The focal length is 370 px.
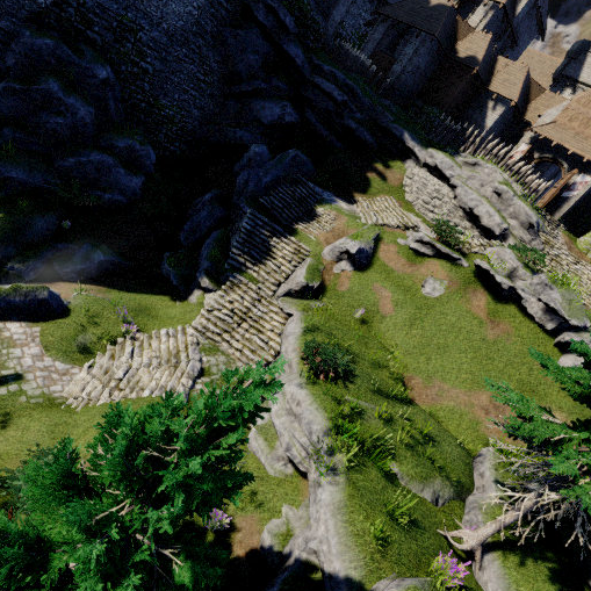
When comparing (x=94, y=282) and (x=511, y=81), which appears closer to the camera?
(x=94, y=282)

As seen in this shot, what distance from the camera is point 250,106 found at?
25.2 metres

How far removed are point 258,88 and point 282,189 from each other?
784 centimetres

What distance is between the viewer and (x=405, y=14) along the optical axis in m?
30.8

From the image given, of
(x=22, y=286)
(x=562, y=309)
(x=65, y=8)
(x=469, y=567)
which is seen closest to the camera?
(x=469, y=567)

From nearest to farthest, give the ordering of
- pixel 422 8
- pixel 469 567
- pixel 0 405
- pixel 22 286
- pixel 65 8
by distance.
pixel 469 567 → pixel 0 405 → pixel 22 286 → pixel 65 8 → pixel 422 8

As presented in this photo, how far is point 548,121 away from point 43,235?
3582 cm

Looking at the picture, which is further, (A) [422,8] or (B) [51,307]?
(A) [422,8]

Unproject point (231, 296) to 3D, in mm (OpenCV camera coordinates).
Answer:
(-2975, 39, 17003)

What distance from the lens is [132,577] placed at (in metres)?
4.35

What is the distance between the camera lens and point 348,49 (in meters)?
27.9

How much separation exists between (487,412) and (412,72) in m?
28.0

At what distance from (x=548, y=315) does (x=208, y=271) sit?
16.0 meters

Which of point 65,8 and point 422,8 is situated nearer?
point 65,8

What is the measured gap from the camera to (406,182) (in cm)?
2715

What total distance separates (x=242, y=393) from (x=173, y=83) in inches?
971

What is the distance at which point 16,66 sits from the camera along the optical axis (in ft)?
55.0

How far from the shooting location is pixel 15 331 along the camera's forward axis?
12830 mm

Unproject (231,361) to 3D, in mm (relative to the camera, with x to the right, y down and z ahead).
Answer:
(-2629, 2674, 15067)

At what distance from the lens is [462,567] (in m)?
7.95

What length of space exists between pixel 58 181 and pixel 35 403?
12.2m

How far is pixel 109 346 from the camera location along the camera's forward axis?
1422 centimetres

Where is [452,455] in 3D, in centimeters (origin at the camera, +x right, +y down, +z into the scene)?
(502, 516, 1223)
